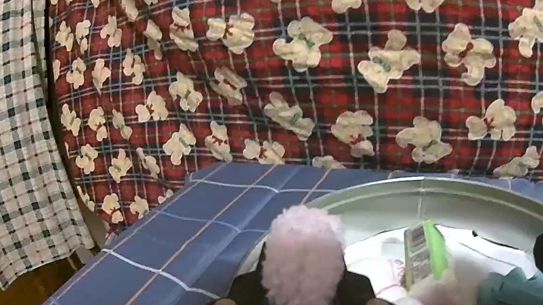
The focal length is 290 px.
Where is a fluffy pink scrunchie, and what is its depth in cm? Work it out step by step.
Location: (302, 257)
Opposite edges: (263, 258), (342, 276)
Apparent span = √((342 - 263)² + (276 - 258)²) = 81 px
Real span ≈ 2.7 cm
Distance from the camera = focal length · real span / apparent span = 290 · 2.7 / 81 = 9.7 cm
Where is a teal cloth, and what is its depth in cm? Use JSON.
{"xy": [518, 292], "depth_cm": 14.8}
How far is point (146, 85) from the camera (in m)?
0.486
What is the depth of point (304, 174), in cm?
41.8
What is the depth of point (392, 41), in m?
0.305
